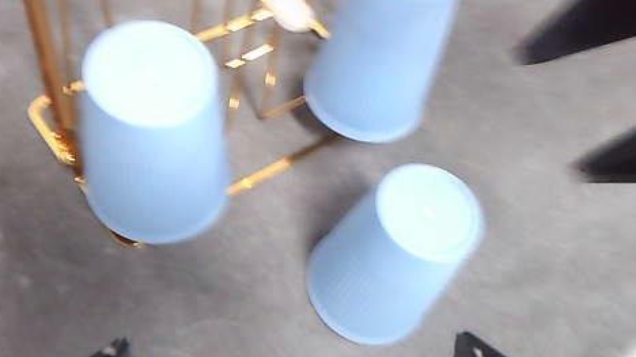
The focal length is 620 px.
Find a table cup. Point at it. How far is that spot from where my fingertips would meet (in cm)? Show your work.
Where the fingertips would meet: pixel (299, 355), depth ≈ 12.3 cm
Table cup: pixel (394, 254), depth ≈ 30.6 cm
Ahead = object depth − fingertip depth = 30.6 − 12.3 = 18.3 cm
Right of the fingertips ≈ 4.9 cm
Down from the fingertips ≈ -0.6 cm
Total distance = √(ahead² + right² + down²) = √(18.3² + 4.9² + (-0.6)²) = 19.0 cm
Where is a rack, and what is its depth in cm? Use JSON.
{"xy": [37, 10], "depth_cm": 28.1}
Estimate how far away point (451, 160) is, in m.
0.472
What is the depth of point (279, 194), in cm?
42.9
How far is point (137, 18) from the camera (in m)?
0.477
